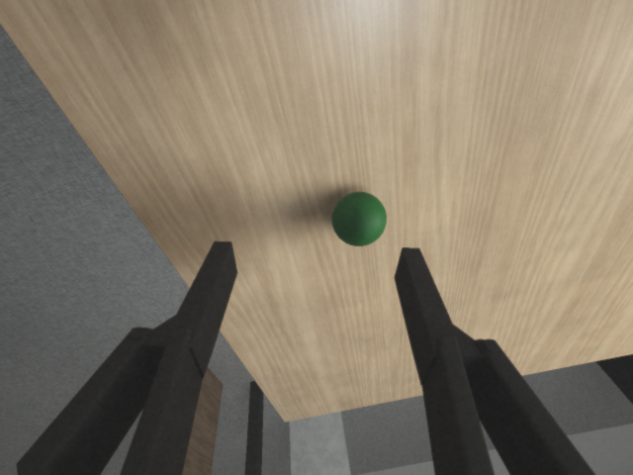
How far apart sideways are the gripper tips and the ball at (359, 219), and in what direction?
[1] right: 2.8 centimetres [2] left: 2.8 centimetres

1

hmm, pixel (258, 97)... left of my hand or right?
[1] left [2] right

1

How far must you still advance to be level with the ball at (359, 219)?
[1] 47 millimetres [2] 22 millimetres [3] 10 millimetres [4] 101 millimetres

1

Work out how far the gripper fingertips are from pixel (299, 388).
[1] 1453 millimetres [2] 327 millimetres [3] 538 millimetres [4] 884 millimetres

2

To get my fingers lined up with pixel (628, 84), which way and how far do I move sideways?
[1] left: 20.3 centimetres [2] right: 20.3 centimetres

2

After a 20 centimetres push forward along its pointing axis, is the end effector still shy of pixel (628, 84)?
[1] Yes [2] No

2

